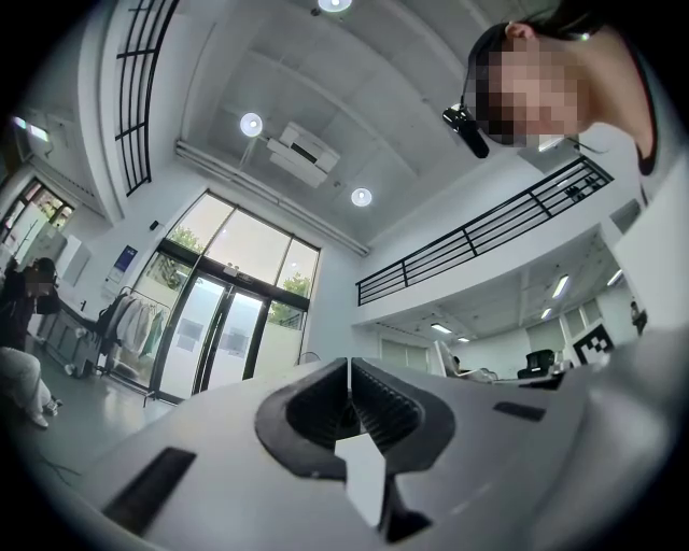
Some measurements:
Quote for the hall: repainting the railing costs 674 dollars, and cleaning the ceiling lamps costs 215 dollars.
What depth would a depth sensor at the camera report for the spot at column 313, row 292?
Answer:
4.12m.
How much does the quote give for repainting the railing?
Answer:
674 dollars
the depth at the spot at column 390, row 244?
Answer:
4.76m.
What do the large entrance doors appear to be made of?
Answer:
They seem to be made of glass panels set in dark frames.
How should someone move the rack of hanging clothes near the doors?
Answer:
Hold it by its frame and move it slowly so the clothes don't slip off.
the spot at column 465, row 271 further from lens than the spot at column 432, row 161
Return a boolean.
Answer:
False
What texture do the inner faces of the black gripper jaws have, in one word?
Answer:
Ridged
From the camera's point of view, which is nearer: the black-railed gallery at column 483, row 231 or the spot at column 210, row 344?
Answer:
The spot at column 210, row 344.
